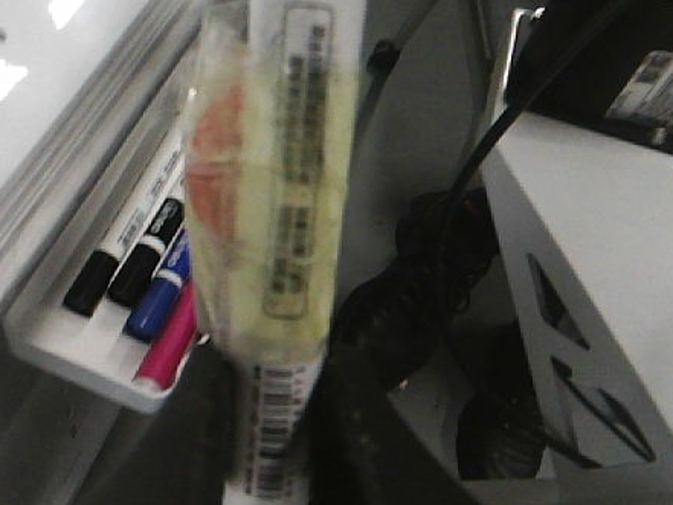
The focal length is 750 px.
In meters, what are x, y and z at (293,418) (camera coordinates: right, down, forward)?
(-0.007, 0.025, 0.115)

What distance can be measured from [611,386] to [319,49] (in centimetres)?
37.8

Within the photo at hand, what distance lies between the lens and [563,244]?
0.40 meters

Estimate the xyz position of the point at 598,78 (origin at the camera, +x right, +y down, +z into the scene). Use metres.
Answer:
(0.129, -0.086, 0.380)

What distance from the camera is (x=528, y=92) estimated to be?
36.7 centimetres

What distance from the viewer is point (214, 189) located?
0.360 feet

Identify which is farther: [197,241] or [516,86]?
[516,86]

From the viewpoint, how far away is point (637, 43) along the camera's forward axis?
360mm

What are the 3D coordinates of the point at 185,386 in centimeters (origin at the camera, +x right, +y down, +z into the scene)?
(-1.9, 1.7, 9.7)

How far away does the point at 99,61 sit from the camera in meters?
0.22

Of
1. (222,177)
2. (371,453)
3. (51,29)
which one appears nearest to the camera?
(371,453)

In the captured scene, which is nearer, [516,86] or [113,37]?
[113,37]

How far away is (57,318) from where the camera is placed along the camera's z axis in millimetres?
351

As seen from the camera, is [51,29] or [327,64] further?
[51,29]

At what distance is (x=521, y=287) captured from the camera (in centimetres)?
43.9

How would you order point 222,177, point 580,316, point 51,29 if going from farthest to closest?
point 580,316 > point 51,29 > point 222,177

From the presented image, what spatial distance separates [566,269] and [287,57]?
0.33m

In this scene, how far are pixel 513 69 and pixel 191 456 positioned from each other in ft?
1.22

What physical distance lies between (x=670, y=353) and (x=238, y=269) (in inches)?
13.83

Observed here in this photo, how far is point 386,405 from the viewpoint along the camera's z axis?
0.10 m

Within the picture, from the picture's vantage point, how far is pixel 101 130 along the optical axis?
0.22 m

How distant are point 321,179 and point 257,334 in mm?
26

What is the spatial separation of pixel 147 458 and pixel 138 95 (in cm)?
16.8
